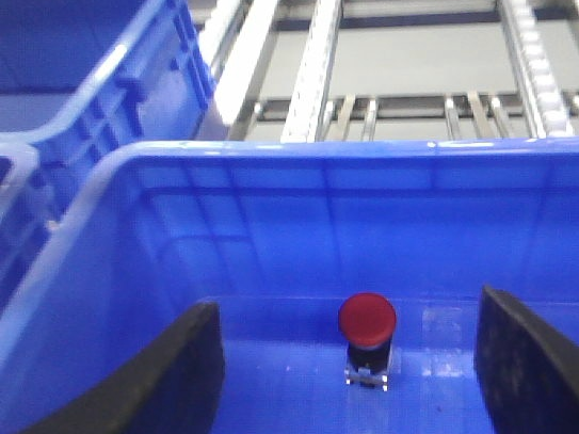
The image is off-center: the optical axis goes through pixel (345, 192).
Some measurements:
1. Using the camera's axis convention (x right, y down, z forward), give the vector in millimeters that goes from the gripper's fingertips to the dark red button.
(13, 47, 219)
